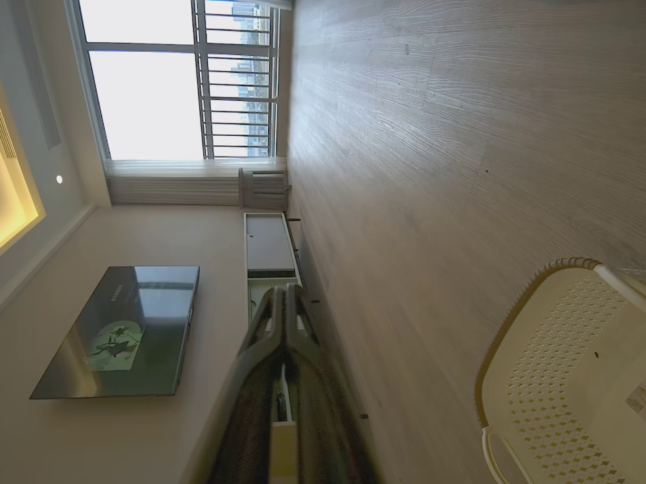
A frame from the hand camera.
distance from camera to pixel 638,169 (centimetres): 44
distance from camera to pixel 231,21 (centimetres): 337
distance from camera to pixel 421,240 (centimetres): 97
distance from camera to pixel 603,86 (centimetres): 47
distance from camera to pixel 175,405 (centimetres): 169
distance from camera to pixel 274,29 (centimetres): 324
